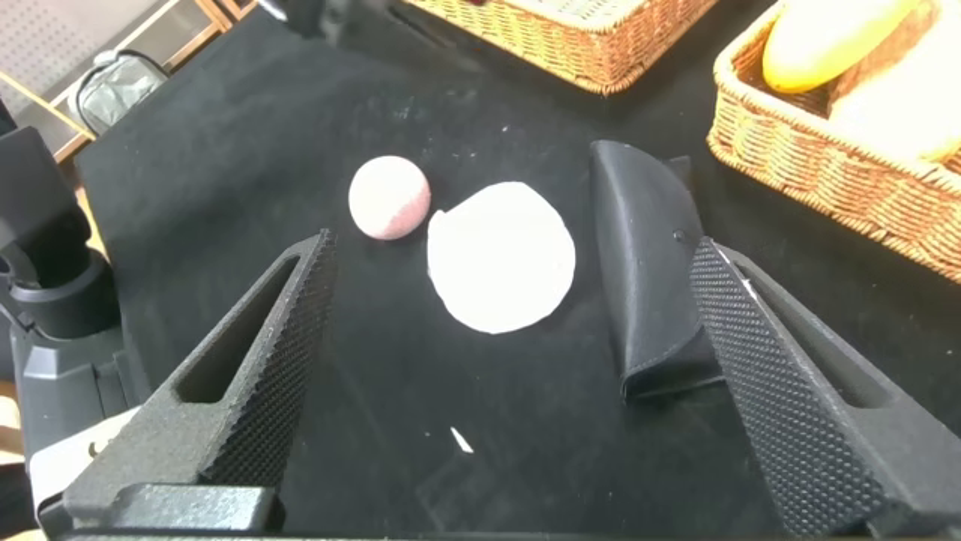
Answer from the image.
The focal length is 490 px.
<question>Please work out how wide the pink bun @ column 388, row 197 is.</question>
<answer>6.6 cm</answer>
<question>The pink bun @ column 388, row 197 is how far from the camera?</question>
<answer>38.6 cm</answer>
